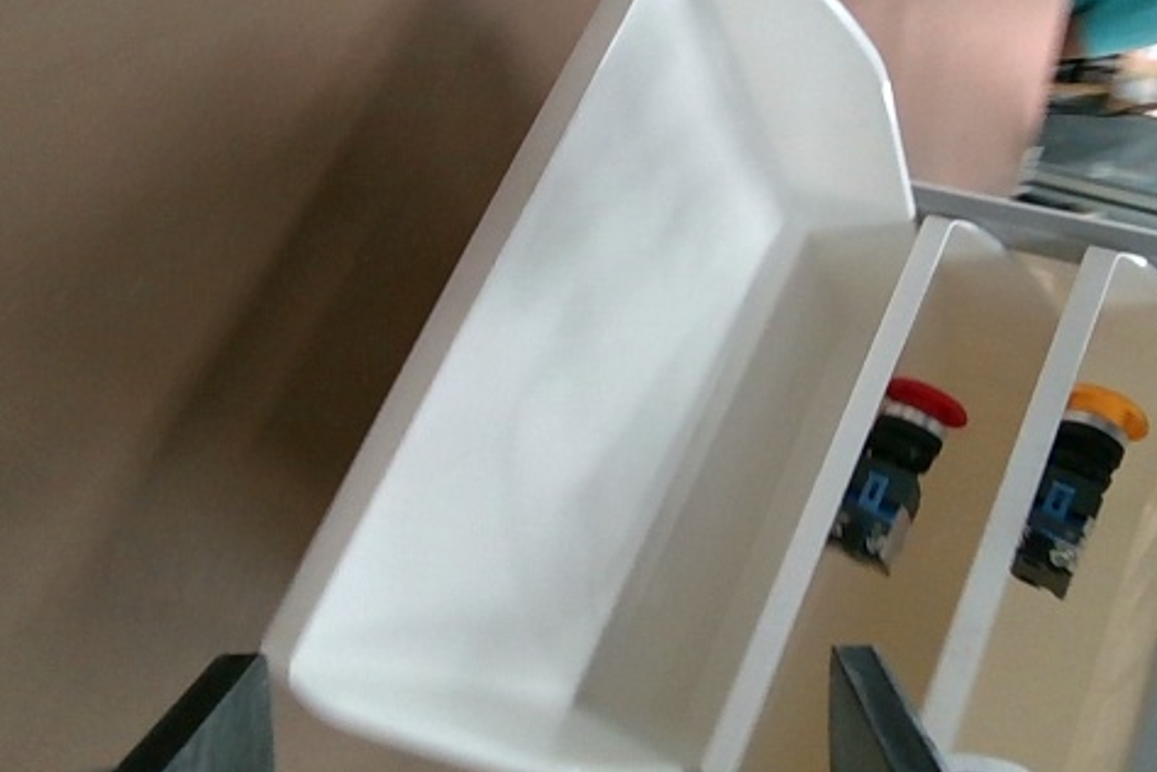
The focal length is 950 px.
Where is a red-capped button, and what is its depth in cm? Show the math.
Pixel: (914, 423)
Opposite edges: (860, 555), (934, 387)
Size in the image = √((934 − 860)² + (555 − 387)²) = 184 px
Actual size ≈ 7.6 cm
Distance = focal length × actual size / size in the image = 950 × 7.6 / 184 = 39.2 cm
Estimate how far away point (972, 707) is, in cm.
34.8
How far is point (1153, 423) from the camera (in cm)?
37.4
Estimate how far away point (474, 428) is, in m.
0.310
